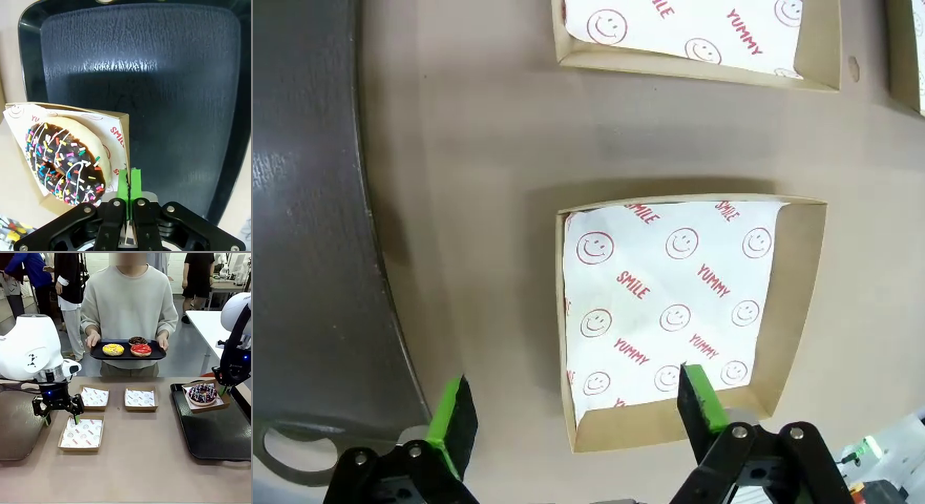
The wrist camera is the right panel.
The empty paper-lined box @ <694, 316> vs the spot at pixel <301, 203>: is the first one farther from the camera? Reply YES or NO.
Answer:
YES
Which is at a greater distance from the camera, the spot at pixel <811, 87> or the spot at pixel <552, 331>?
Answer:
The spot at pixel <552, 331>
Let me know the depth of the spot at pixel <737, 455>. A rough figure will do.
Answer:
0.08 m
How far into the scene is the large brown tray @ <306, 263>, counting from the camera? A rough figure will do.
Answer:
0.17 m
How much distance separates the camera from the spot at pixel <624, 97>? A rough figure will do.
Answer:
0.16 m
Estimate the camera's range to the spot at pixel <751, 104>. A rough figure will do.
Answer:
0.17 m
